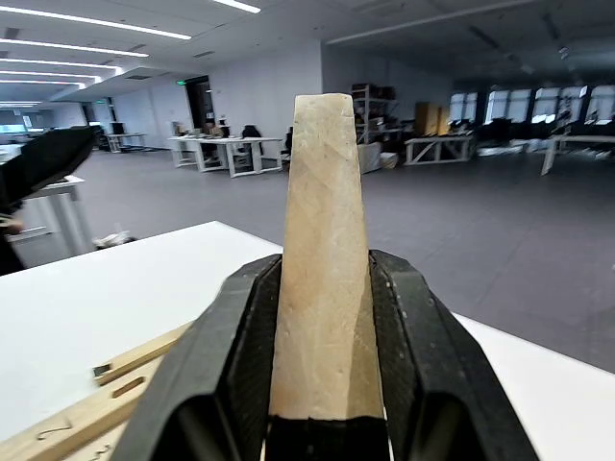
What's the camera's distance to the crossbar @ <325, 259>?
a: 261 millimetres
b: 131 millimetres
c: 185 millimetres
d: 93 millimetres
d
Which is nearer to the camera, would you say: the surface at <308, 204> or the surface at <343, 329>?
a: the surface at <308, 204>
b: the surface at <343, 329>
b
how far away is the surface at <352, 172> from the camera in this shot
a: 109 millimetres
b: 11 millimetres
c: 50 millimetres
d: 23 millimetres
a
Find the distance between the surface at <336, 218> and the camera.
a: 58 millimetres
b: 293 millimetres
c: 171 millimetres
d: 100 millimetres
d
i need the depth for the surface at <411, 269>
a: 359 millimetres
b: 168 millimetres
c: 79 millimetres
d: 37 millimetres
c
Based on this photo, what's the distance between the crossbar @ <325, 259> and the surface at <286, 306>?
19 millimetres
